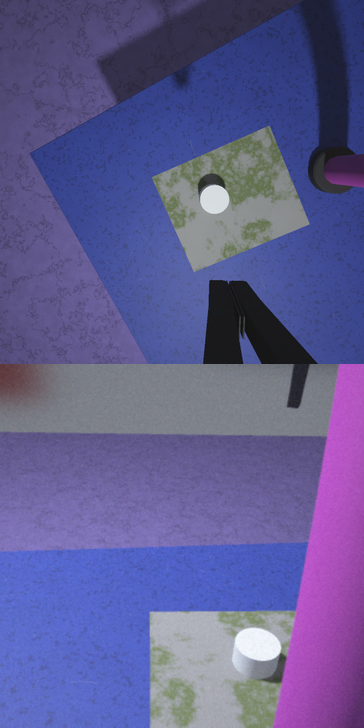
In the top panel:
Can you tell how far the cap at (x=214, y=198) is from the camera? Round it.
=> 15 inches
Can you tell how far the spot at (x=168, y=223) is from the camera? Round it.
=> 17 inches
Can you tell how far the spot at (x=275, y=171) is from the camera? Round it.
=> 16 inches
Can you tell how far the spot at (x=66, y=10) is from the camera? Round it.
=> 50 inches
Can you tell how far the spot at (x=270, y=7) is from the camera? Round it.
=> 49 inches
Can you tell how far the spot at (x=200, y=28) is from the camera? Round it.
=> 50 inches
